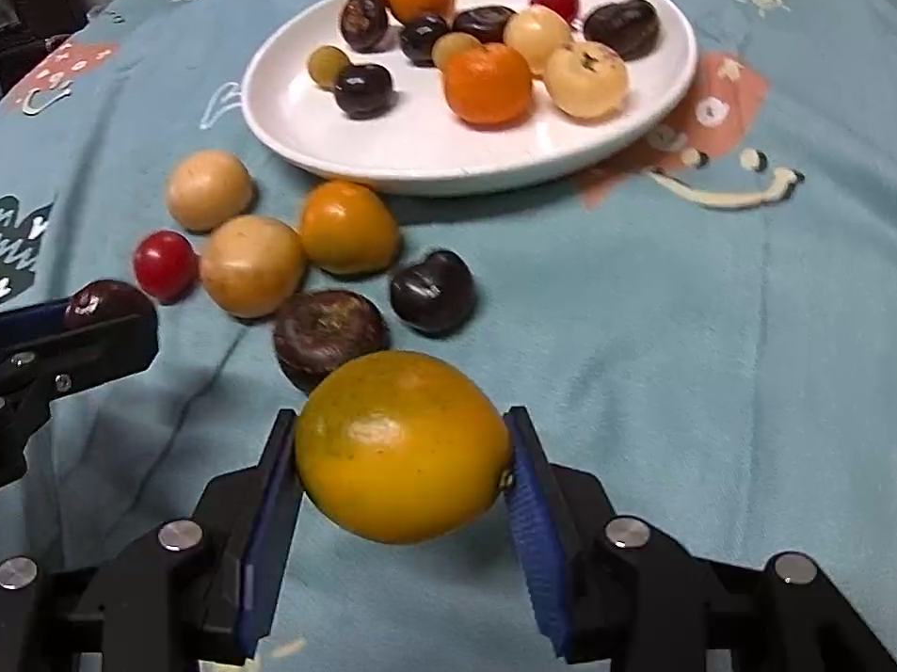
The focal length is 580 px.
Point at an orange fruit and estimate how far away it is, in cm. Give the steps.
Pixel: (489, 86)
Opposite edges: (446, 97), (531, 75)
Apparent size = sqrt((531 - 446)**2 + (97 - 75)**2) = 88 px
True size ~ 4.3 cm
Distance = focal length * true size / apparent size = 580 * 4.3 / 88 = 28.3 cm
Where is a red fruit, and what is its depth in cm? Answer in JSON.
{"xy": [166, 264], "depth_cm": 25.0}
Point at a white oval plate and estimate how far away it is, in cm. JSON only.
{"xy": [416, 149], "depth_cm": 28.4}
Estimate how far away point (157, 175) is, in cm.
33.4
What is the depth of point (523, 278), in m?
0.222
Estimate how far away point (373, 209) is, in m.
0.231
